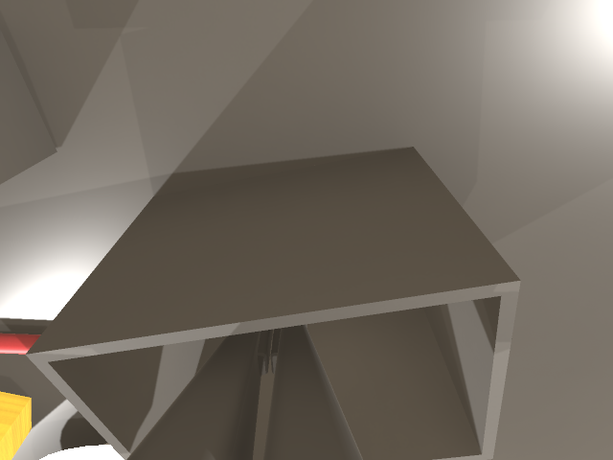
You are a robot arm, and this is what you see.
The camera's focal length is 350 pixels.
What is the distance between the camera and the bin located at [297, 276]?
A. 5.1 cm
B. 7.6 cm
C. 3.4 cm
B. 7.6 cm
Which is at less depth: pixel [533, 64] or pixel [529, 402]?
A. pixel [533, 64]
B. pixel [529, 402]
A. pixel [533, 64]
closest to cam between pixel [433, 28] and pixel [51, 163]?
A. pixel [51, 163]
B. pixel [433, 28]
B. pixel [433, 28]
